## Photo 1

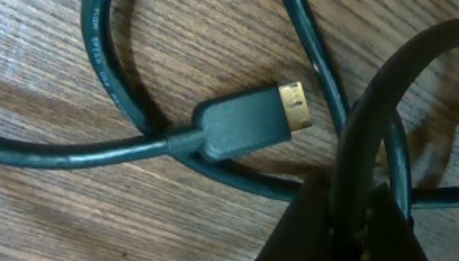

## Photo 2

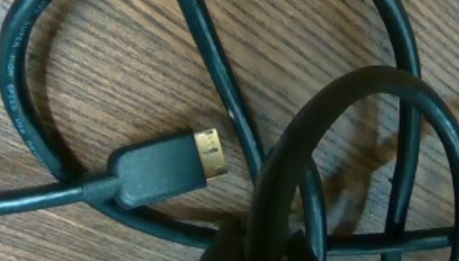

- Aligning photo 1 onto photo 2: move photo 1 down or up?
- down
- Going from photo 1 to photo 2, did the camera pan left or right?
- right
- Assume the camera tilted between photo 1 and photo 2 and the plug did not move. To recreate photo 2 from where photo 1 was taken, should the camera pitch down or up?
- up
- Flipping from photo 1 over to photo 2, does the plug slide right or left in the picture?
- left
